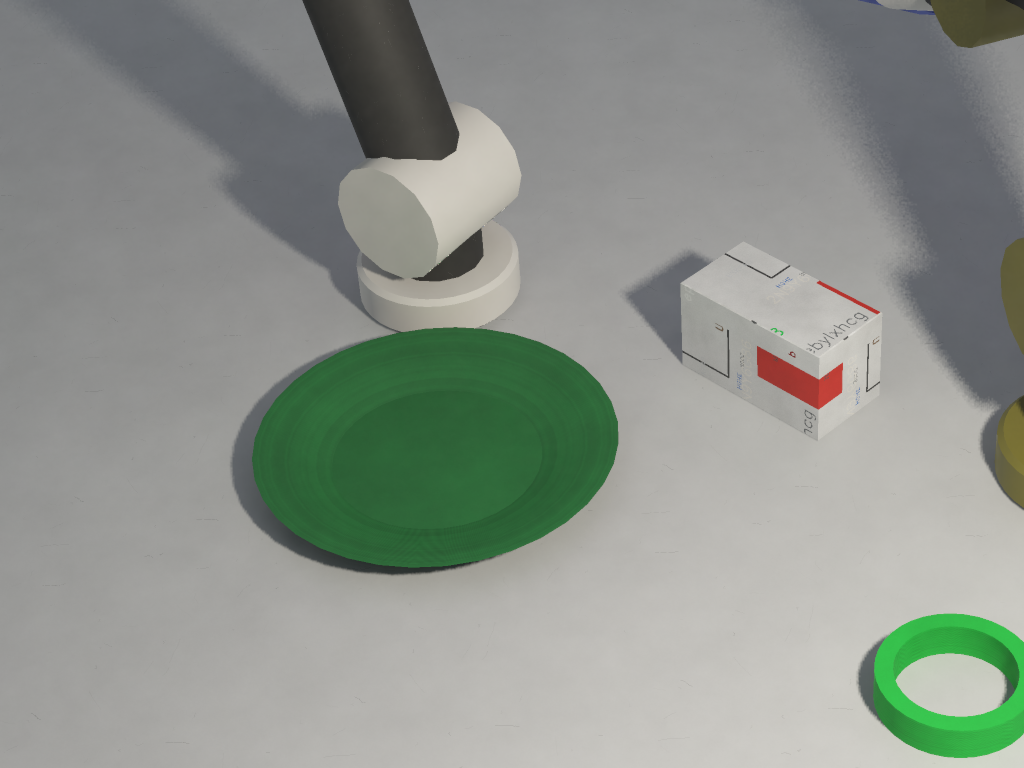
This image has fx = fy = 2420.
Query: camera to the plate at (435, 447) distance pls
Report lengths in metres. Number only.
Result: 1.70
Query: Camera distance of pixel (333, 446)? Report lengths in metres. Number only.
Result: 1.71
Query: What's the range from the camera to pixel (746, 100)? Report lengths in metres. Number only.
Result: 2.03
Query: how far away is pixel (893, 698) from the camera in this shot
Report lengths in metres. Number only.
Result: 1.46
